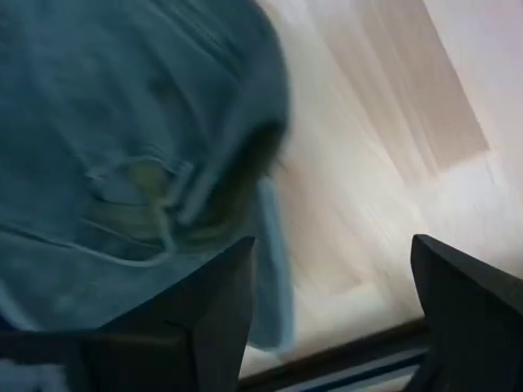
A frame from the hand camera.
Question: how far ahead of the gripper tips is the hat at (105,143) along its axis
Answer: 0.084 m

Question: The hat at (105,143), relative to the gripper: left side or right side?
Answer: left

